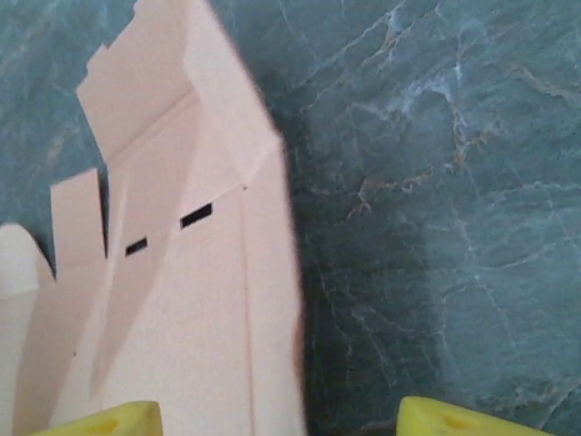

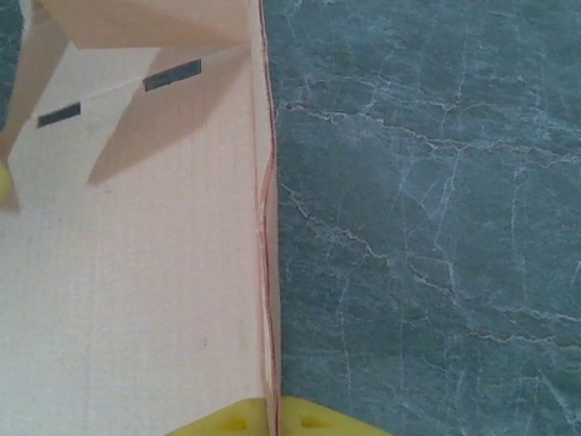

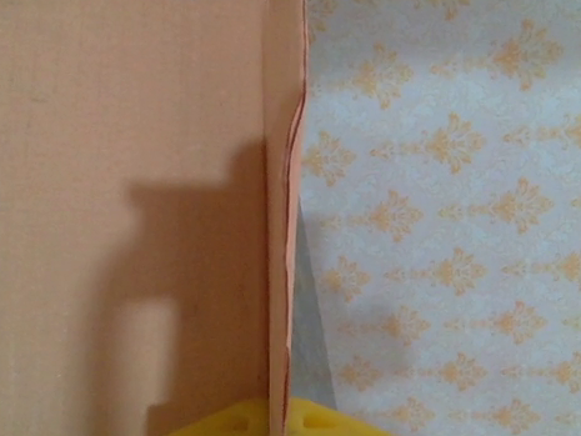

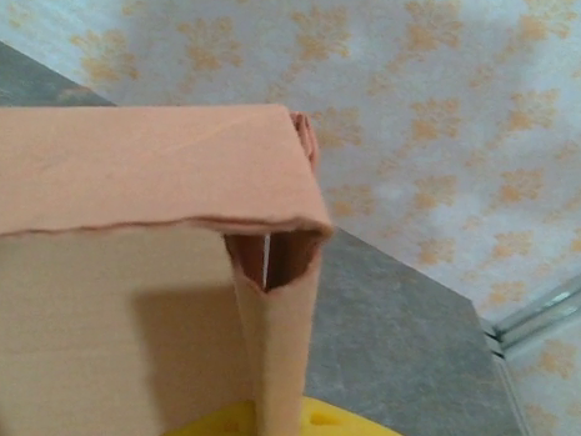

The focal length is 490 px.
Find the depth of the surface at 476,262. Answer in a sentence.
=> From the viewpoint of this photo, the surface at 476,262 is 25 inches away.
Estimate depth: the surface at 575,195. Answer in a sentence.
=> The camera is separated from the surface at 575,195 by 22 inches.
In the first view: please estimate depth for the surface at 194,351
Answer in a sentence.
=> The distance from the camera to the surface at 194,351 comes out to 7 inches.
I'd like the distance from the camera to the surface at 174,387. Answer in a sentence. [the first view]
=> Seen from the camera, the surface at 174,387 lies at a depth of 7 inches.
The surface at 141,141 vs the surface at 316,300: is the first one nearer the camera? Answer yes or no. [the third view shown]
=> yes
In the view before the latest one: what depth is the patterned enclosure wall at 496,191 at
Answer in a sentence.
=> The distance from the camera to the patterned enclosure wall at 496,191 is 19 inches.
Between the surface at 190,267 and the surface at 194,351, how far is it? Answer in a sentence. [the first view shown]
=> Taking depth into account, the surface at 194,351 and the surface at 190,267 are 1 inch apart.
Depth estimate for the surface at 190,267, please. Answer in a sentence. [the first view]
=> The surface at 190,267 lies at roughly 7 inches from the camera.
